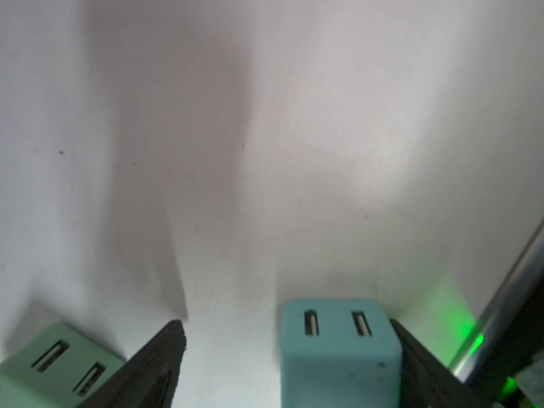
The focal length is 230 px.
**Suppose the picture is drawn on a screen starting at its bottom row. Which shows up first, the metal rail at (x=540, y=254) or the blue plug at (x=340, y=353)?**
the blue plug

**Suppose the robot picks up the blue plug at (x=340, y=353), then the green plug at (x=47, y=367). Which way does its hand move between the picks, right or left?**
left

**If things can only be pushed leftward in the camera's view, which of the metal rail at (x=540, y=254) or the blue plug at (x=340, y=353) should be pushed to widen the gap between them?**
the blue plug

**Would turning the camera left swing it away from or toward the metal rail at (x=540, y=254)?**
away from

